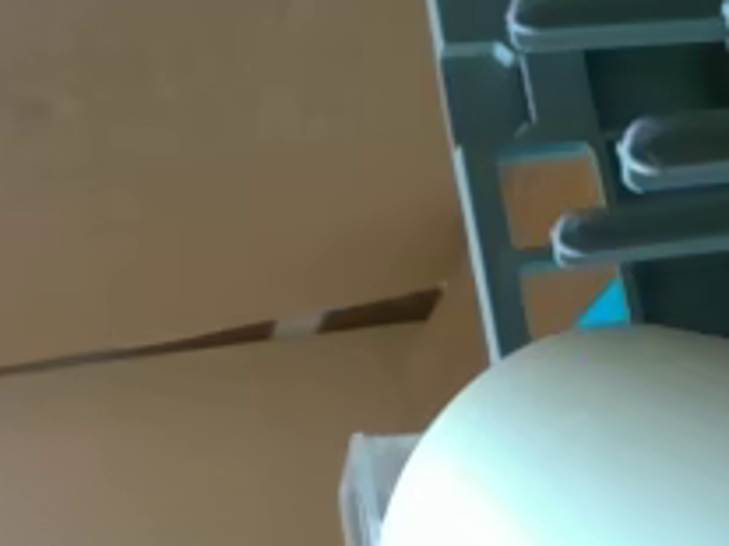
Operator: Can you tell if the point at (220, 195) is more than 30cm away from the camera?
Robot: yes
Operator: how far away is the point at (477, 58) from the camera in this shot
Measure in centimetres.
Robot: 32.3
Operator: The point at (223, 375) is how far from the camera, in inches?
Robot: 50.4
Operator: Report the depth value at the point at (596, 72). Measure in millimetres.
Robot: 319
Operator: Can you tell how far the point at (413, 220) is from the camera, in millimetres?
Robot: 788
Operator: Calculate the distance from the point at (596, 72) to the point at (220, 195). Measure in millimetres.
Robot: 385
